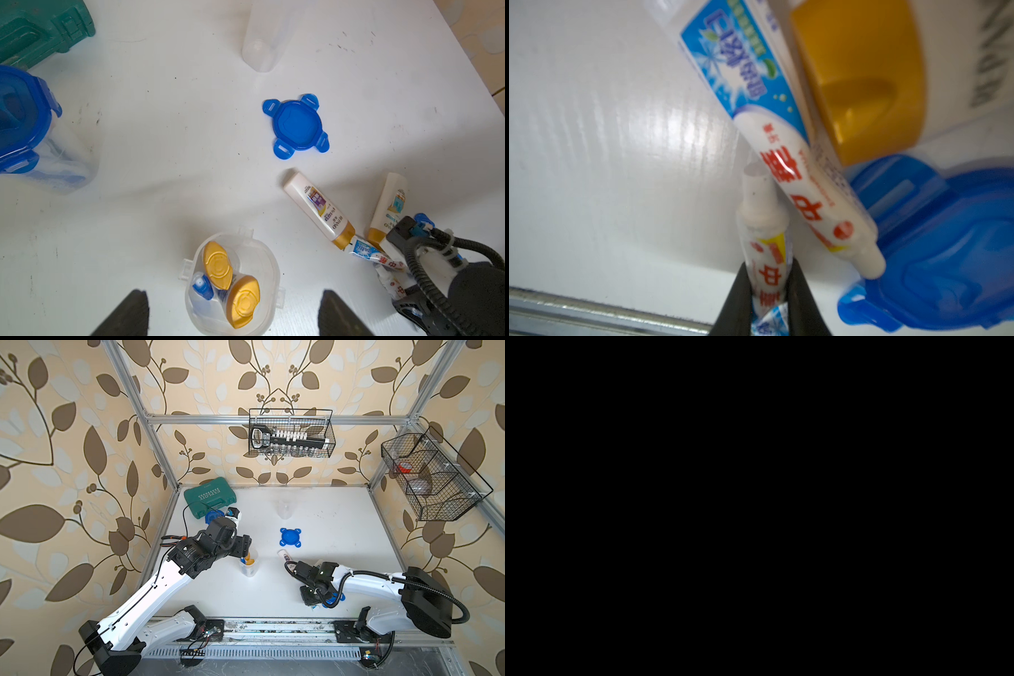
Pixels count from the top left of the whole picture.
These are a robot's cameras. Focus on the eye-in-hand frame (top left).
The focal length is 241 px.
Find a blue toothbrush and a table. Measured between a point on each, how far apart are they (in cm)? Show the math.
Blue toothbrush: at (202, 285), depth: about 21.0 cm
Table: at (150, 193), depth: about 33.7 cm
Difference across the image: about 10.8 cm
Depth difference = 33.7 - 21.0 = 12.7 cm
Distance = sqrt(difference across the image^2 + depth difference^2) = sqrt(10.8^2 + 12.7^2) = 16.7 cm
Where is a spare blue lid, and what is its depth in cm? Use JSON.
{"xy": [296, 125], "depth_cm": 40.3}
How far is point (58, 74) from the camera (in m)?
0.363
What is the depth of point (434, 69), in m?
0.512
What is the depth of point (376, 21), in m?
0.522
